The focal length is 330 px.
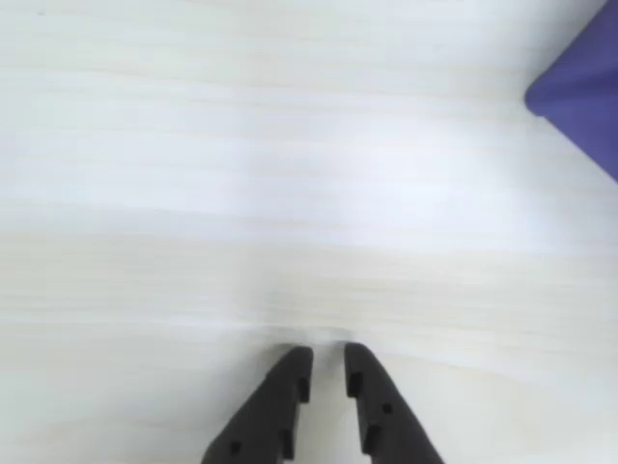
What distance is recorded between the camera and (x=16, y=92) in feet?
0.377

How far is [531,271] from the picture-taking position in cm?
11.7

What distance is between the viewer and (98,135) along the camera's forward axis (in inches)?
4.54

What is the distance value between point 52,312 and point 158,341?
38 millimetres

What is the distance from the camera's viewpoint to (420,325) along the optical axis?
4.61 inches

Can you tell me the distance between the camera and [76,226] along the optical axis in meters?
0.116

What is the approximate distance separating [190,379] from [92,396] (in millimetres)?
35

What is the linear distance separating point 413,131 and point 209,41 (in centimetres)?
7.6

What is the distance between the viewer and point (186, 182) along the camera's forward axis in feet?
0.380

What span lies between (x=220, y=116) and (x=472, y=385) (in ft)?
0.420

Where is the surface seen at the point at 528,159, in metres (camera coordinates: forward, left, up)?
(0.115, -0.085, 0.032)

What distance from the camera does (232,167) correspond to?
0.116 m

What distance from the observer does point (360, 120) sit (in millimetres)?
115

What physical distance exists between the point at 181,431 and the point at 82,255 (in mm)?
70

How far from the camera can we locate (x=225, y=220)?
116 millimetres

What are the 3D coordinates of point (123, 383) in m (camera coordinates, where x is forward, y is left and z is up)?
(0.118, 0.056, -0.045)

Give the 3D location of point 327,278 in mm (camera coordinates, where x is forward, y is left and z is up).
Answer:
(117, -16, -9)

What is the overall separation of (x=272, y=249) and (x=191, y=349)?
0.045m
